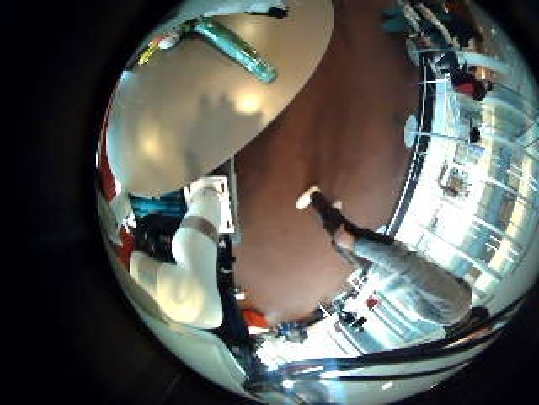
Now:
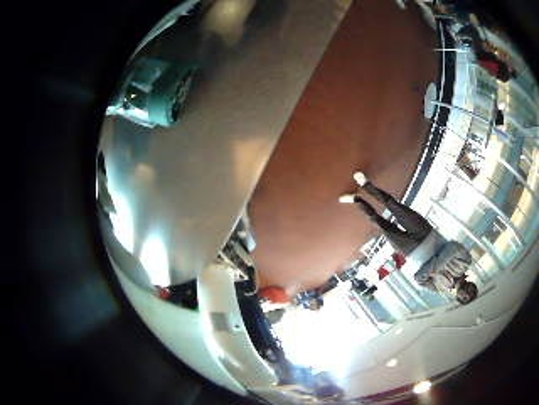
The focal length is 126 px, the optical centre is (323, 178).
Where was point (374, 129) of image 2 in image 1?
[358, 154]
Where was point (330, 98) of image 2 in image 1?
[322, 125]
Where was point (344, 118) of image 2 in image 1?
[332, 143]
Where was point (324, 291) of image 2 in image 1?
[308, 323]
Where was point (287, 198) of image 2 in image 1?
[276, 207]
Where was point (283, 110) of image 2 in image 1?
[296, 95]
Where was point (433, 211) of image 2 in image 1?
[425, 239]
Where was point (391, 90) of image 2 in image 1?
[373, 122]
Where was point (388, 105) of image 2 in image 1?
[370, 135]
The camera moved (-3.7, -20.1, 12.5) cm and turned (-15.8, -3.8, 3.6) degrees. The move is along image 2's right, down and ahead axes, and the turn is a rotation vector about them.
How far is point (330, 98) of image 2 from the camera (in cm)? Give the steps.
In image 1: (322, 125)
Lens distortion: too large to triangulate
Estimated depth ≈ 82.6 cm
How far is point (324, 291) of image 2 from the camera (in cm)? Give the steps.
In image 1: (308, 323)
Lens distortion: too large to triangulate
Estimated depth ≈ 418.5 cm
